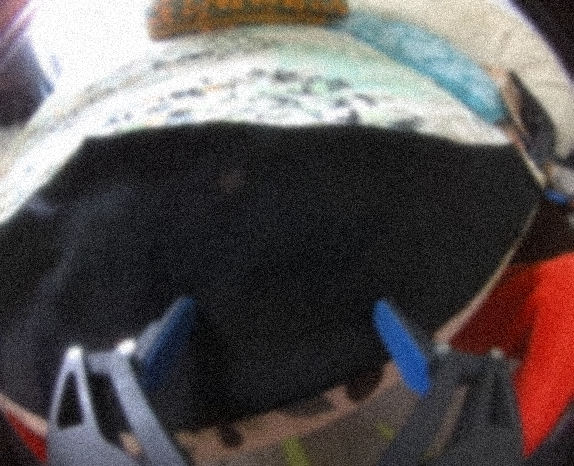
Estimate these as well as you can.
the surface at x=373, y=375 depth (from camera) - 10.7 centimeters
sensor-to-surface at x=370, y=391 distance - 10.9 centimeters
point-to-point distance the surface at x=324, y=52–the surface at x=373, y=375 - 65.3 centimeters
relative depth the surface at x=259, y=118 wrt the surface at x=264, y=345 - 10.6 centimeters
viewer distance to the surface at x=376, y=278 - 12.3 centimeters
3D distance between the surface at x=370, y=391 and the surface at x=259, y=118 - 25.7 centimeters
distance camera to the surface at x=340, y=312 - 11.2 centimeters
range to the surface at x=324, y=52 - 42.5 centimeters
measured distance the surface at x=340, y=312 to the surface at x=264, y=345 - 4.4 centimeters
